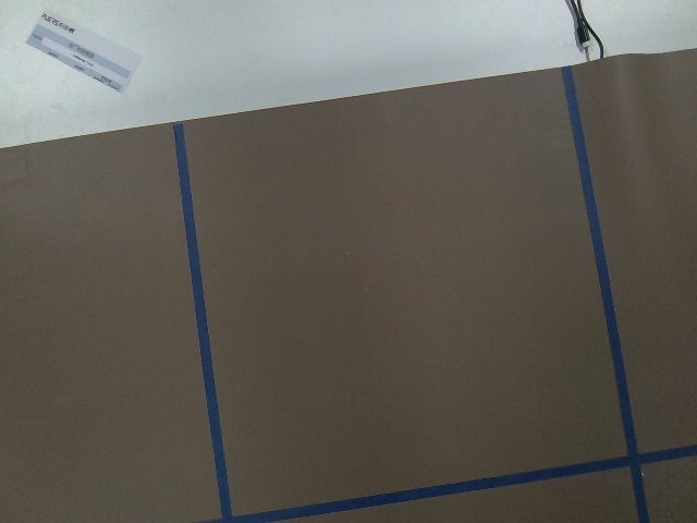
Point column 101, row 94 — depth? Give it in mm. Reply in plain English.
Approximately 620mm.
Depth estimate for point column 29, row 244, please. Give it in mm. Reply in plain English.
It's roughly 507mm from the lens.
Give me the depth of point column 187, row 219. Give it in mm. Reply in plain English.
About 509mm.
